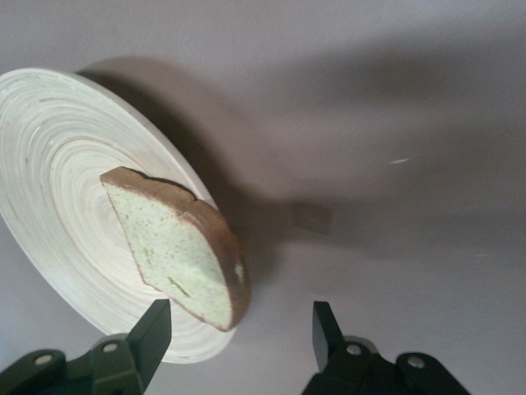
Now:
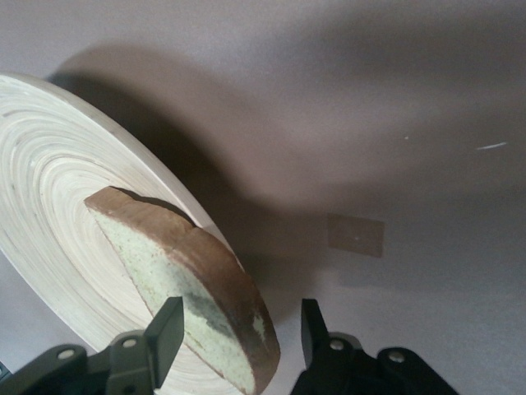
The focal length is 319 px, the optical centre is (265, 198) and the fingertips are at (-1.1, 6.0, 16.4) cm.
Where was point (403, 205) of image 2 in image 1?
[345, 197]
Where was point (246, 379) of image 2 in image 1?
[224, 315]
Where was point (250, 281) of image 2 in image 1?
[235, 238]
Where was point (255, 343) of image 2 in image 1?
[236, 283]
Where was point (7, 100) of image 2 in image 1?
[50, 90]
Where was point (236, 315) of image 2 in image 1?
[225, 261]
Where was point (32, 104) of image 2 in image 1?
[72, 95]
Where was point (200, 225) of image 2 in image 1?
[202, 198]
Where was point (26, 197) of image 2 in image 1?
[36, 171]
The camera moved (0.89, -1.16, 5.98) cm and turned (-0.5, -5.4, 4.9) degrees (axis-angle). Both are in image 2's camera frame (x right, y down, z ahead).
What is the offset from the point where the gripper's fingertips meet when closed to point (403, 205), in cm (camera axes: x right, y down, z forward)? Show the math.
In image 1: (345, 197)
Lens distortion: small
Without the rotation = (345, 197) rotated by (0.5, 5.4, -4.9) degrees = (377, 186)
Parallax in x = 377 − 403 = -26 px
Pixels from centre = 377 − 265 = 112 px
Depth = (focal length × move right − pixels from centre × move ahead) ÷ parallax = (319 × 0.89 − 112 × 5.98) ÷ (-26) = (283.91 − 669.76) ÷ (-26) = -385.85 ÷ (-26) = 14.8 cm
Right of the camera = (x − centre x) × depth ÷ focal length = (403 − 265) × 14.8 ÷ 319 = 6.4 cm
Down from the camera = (y − centre y) × depth ÷ focal length = (205 − 198) × 14.8 ÷ 319 = 0.3 cm
Offset = (right, down, depth) − fingertips = (6.4, 0.3, 14.8) − (-1.1, 6.0, 16.4) = (7.5, -5.7, -1.6) cm
If I closed now, would that point be between the fingertips? no
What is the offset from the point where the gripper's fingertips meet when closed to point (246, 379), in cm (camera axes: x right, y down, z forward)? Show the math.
In image 1: (224, 315)
Lens distortion: small
Without the rotation = (224, 315) rotated by (0.5, 5.4, -4.9) degrees = (264, 313)
Parallax in y = 313 − 379 = -66 px
Pixels from centre = 313 − 198 = 115 px
Depth = (focal length × move down − pixels from centre × move ahead) ÷ parallax = (319 × (-1.16) − 115 × 5.98) ÷ (-66) = (-370.04 − 687.7) ÷ (-66) = -1057.74 ÷ (-66) = 16.0 cm
Right of the camera = (x − centre x) × depth ÷ focal length = (246 − 265) × 16.0 ÷ 319 = -1.0 cm
Down from the camera = (y − centre y) × depth ÷ focal length = (379 − 198) × 16.0 ÷ 319 = 9.1 cm
Offset = (right, down, depth) − fingertips = (-1.0, 9.1, 16.0) − (-1.1, 6.0, 16.4) = (0.1, 3.1, -0.4) cm
If I closed now, would that point be between the fingertips? no
